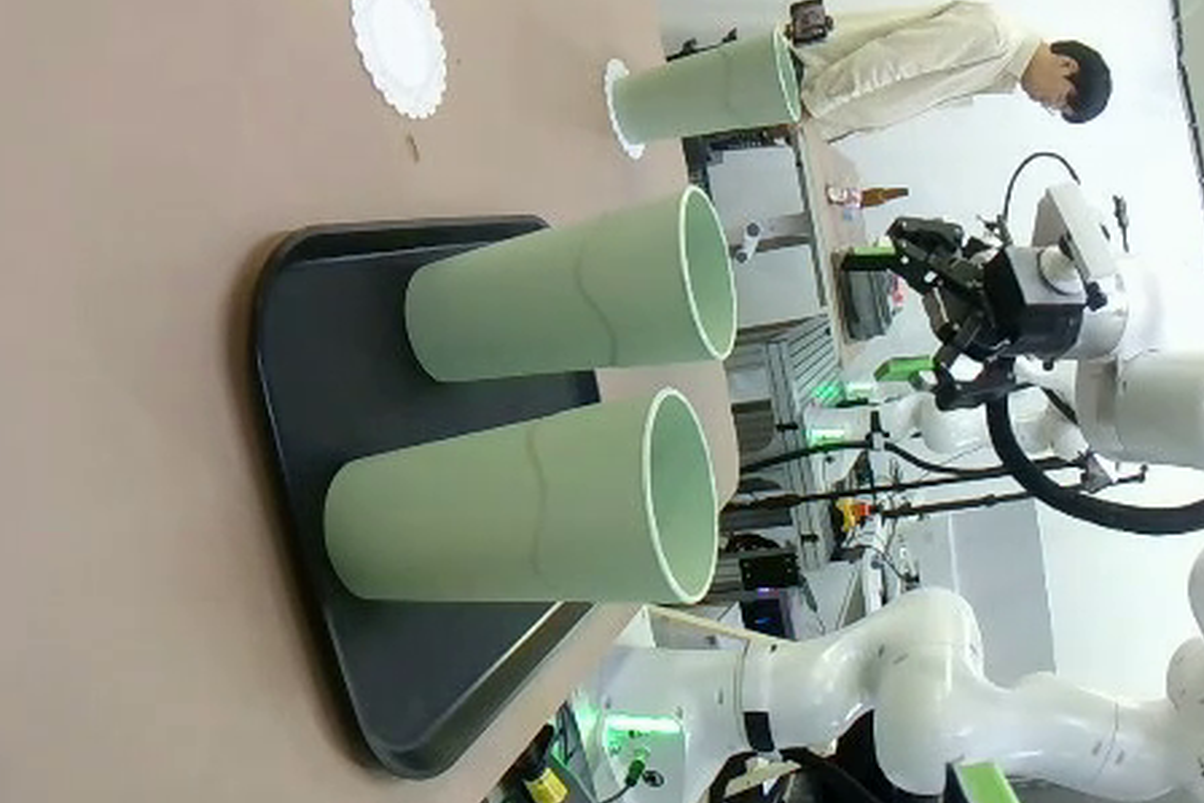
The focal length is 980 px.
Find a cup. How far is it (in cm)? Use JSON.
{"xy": [627, 288], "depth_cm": 42.2}
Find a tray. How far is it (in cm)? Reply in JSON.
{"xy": [420, 672], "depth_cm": 46.0}
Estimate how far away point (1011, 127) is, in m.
3.139
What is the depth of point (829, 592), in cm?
276.7
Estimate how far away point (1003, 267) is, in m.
0.675
